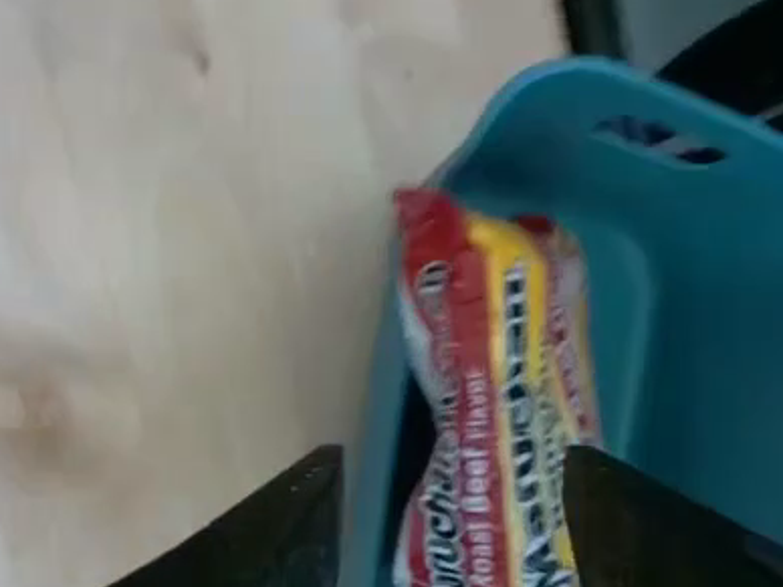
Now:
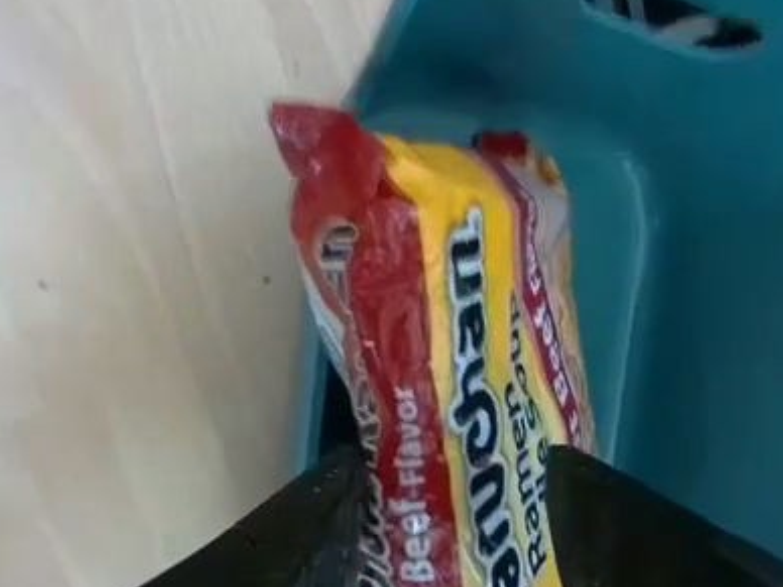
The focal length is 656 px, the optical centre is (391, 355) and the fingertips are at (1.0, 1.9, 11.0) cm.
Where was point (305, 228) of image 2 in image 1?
[412, 266]
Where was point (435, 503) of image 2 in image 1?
[491, 456]
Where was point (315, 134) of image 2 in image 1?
[422, 213]
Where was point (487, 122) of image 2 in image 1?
[522, 207]
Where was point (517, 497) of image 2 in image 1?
[544, 468]
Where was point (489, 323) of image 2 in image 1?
[527, 340]
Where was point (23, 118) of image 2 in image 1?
[193, 188]
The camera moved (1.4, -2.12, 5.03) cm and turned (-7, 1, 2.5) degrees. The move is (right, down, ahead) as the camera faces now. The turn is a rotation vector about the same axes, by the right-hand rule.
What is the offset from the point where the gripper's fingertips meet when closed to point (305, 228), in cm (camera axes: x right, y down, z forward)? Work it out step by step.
In image 1: (412, 266)
Lens distortion: small
Without the rotation = (412, 266) rotated by (7, -1, -2.5) degrees = (395, 182)
Disparity in x = 395 - 305 = 90 px
Pixels from centre = 395 - 391 = 4 px
Depth = (focal length * move right - pixels from centre * move ahead) / disparity = (656 * 1.4 - 4 * 5.03) / 90 = (918.4 - 20.12) / 90 = 898.28 / 90 = 10.0 cm
Right of the camera = (x - centre x) * depth / focal length = (305 - 391) * 10.0 / 656 = -1.3 cm
Down from the camera = (y - centre y) * depth / focal length = (228 - 355) * 10.0 / 656 = -1.9 cm
Offset = (right, down, depth) - fingertips = (-1.3, -1.9, 10.0) - (1.0, 1.9, 11.0) = (-2.3, -3.8, -1.0) cm
Between the fingers? no
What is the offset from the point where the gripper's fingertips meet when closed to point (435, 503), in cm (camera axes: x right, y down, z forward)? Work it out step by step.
In image 1: (491, 456)
Lens distortion: small
Without the rotation = (491, 456) rotated by (7, -1, -2.5) degrees = (481, 371)
Disparity in y = 371 - 503 = -132 px
Pixels from centre = 371 - 355 = 16 px
Depth = (focal length * move down - pixels from centre * move ahead) / disparity = (656 * (-2.12) - 16 * 5.03) / (-132) = (-1390.72 - 80.48) / (-132) = -1471.2 / (-132) = 11.1 cm
Right of the camera = (x - centre x) * depth / focal length = (435 - 391) * 11.1 / 656 = 0.7 cm
Down from the camera = (y - centre y) * depth / focal length = (503 - 355) * 11.1 / 656 = 2.5 cm
Offset = (right, down, depth) - fingertips = (0.7, 2.5, 11.1) - (1.0, 1.9, 11.0) = (-0.3, 0.6, 0.1) cm
Between the fingers? yes
